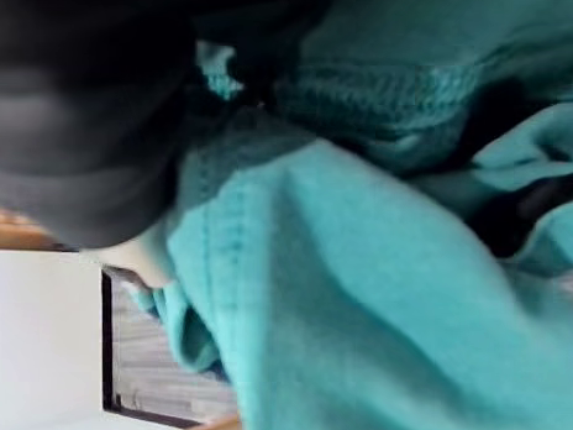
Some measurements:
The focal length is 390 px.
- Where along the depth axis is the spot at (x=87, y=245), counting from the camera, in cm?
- Close to 9.6 cm.
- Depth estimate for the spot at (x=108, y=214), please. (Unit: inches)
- Somewhere near 3.6 in.
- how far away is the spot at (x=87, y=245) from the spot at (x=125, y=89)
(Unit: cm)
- approx 4.3 cm
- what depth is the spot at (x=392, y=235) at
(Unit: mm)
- The spot at (x=392, y=235) sits about 85 mm away.
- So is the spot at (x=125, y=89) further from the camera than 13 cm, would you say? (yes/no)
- No.
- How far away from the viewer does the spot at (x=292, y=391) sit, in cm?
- It's about 7.9 cm away.
